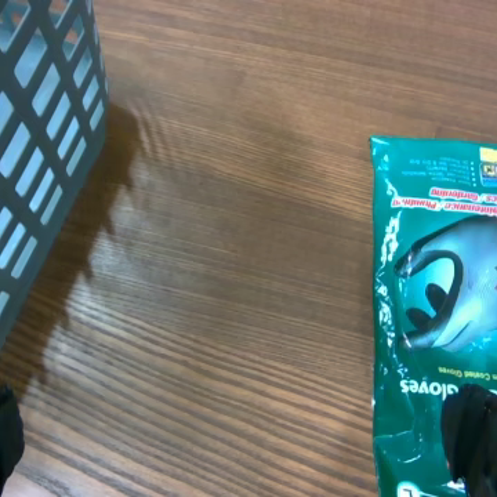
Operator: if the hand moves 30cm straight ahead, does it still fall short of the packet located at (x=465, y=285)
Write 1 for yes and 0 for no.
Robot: 0
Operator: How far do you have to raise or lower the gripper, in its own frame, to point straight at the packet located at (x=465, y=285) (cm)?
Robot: 8.2 down
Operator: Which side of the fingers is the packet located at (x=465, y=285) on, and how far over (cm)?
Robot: 15.5 to the right
